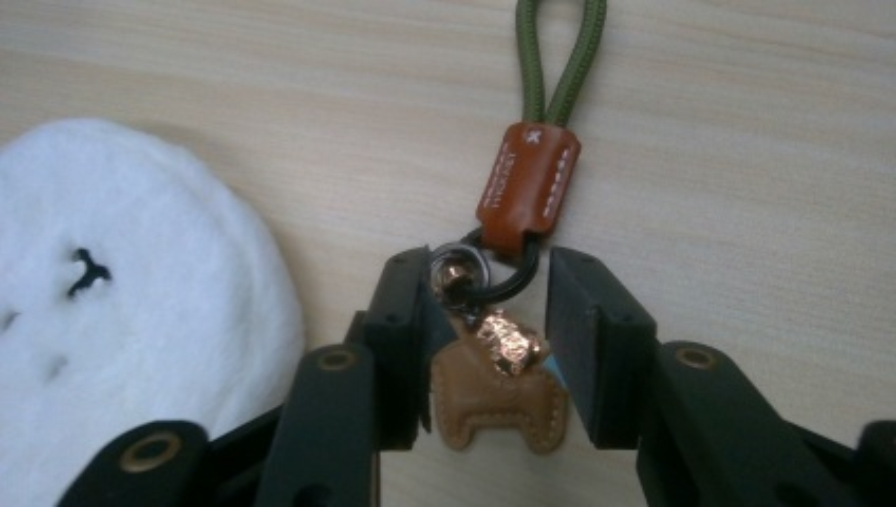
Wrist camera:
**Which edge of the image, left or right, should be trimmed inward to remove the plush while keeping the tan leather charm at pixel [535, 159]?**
Left.

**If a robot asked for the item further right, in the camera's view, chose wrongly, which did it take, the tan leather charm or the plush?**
The plush.

